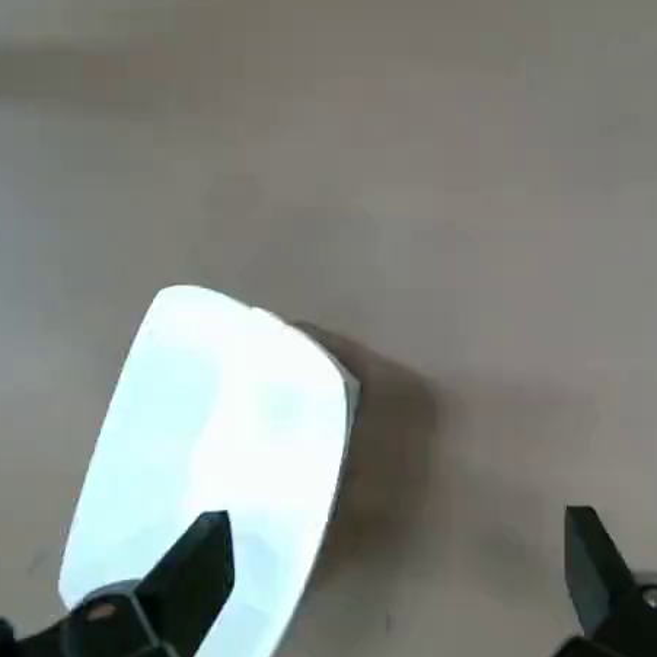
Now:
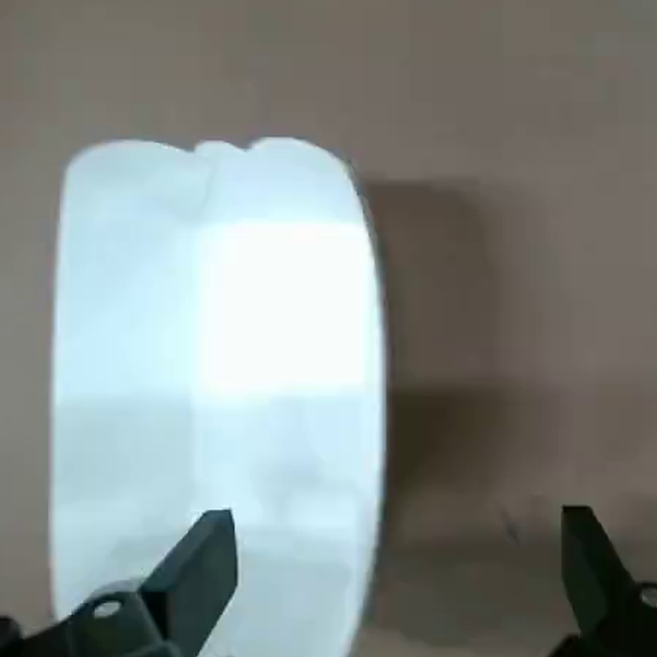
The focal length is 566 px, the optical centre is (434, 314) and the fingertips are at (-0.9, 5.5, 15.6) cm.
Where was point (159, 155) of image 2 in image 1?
[228, 305]
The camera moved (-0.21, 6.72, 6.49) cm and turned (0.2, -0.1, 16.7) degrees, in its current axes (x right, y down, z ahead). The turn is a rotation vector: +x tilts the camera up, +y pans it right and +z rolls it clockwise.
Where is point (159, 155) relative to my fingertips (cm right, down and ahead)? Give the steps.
Match in image 1: (228, 305)
Lens distortion: small
With the camera's turn undone = (228, 305) rotated by (-0.2, 0.1, -16.7) degrees = (235, 366)
Disparity in y = 366 − 155 = 211 px
Pixels from centre = 366 − 314 = 52 px
Depth = (focal length × move down − pixels from centre × move ahead) ÷ disparity = (566 × 6.72 − 52 × 6.49) ÷ 211 = (3803.52 − 337.48) ÷ 211 = 3466.04 ÷ 211 = 16.4 cm
Right of the camera = (x − centre x) × depth ÷ focal length = (159 − 434) × 16.4 ÷ 566 = -8.0 cm
Down from the camera = (y − centre y) × depth ÷ focal length = (155 − 314) × 16.4 ÷ 566 = -4.6 cm
From the fingertips = (right, down, depth) − fingertips = (-8.0, -4.6, 16.4) − (-0.9, 5.5, 15.6) = (-7.1, -10.1, 0.8) cm
Between the fingers? no
